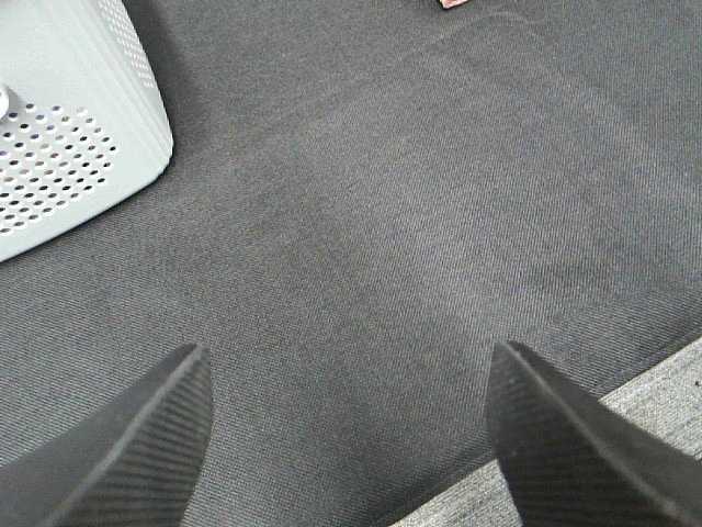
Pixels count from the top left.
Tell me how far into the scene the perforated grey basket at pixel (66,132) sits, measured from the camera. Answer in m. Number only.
0.343
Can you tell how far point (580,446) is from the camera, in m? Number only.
0.080
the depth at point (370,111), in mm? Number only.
434
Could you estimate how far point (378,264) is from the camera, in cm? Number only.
37.6
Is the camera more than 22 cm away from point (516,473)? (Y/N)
N.
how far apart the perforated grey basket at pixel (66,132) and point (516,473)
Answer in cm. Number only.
33.6
